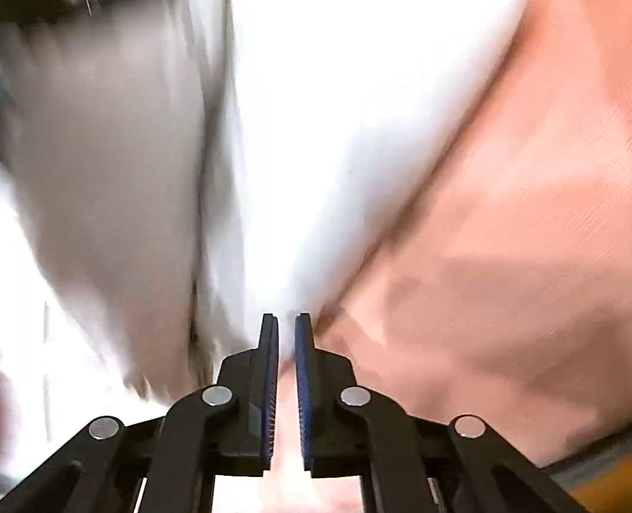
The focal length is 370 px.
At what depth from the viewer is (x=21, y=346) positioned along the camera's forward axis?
104.4cm

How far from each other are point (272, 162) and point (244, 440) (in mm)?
102

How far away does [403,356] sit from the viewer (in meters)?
0.13

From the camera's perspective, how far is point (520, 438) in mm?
90

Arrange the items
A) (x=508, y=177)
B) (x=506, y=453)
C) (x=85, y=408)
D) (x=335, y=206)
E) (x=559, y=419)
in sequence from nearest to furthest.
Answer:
(x=506, y=453) → (x=559, y=419) → (x=508, y=177) → (x=335, y=206) → (x=85, y=408)

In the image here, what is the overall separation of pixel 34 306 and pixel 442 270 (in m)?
1.56

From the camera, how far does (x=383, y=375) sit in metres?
0.14

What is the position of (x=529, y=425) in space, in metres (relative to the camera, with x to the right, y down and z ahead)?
(0.065, 0.052, 0.089)

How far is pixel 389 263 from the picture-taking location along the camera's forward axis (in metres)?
0.14

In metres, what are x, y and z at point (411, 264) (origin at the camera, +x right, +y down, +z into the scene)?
(0.035, 0.003, 0.133)

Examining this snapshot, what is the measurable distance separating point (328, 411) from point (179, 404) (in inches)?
1.34

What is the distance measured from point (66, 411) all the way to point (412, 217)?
1.44 meters

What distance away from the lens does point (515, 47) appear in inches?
3.80

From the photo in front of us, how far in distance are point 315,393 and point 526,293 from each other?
6.7 centimetres

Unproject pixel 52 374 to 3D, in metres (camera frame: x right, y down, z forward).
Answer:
(-0.974, 0.469, 1.072)

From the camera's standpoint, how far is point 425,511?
0.162 ft

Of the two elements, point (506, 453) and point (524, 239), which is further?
point (524, 239)

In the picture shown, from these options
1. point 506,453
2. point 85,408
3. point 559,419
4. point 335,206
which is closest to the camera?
point 506,453

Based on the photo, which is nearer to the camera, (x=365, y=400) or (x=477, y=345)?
(x=365, y=400)

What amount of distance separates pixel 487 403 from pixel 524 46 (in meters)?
0.12

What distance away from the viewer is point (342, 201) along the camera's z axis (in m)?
0.13

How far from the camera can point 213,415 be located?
0.07 meters

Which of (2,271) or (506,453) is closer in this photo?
(506,453)
